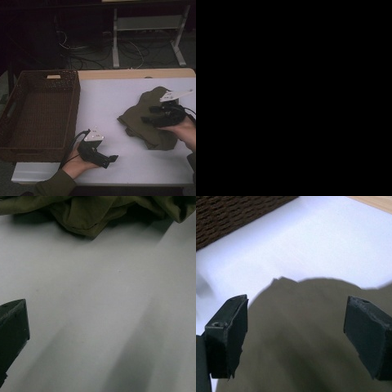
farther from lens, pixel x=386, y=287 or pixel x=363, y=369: pixel x=386, y=287
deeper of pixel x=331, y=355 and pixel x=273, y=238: pixel x=273, y=238
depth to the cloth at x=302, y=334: 0.211 m
